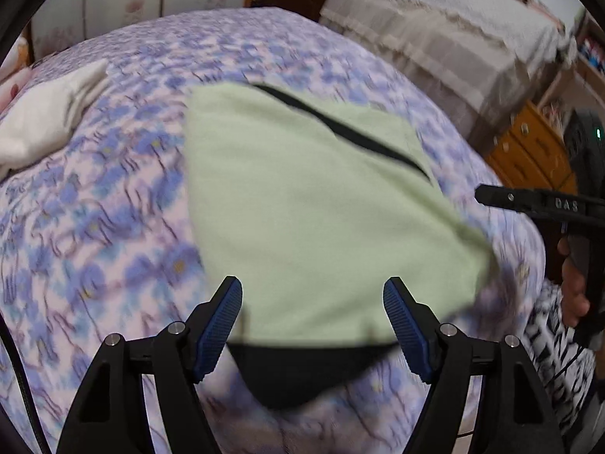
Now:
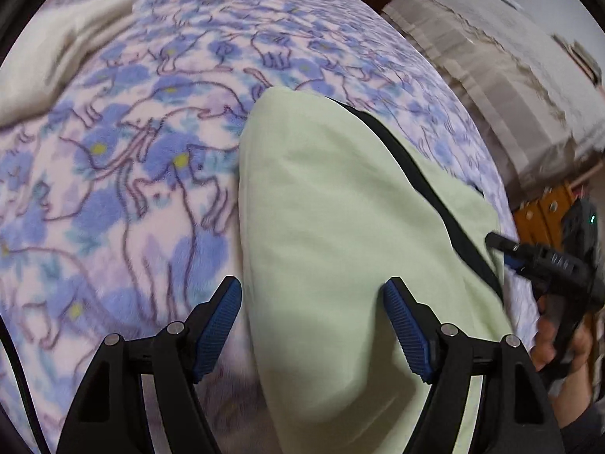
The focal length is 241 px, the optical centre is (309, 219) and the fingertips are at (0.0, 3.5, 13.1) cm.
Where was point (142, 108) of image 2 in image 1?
[130, 125]
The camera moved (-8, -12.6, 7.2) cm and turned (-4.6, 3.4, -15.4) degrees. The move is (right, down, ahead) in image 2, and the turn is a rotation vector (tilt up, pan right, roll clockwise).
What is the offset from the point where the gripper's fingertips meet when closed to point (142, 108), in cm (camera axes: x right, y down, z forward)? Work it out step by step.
Same point in image 1: (130, 125)
Lens distortion: too large to triangulate
Estimated depth: about 16.1 cm
Right of the camera: about -15.2 cm
Down from the camera: about -10.0 cm
Offset = (right, down, depth) - fingertips = (-15.2, -10.0, 16.1) - (0.0, 3.5, 13.1) = (-15.2, -13.5, 3.0) cm
Between the fingers? no
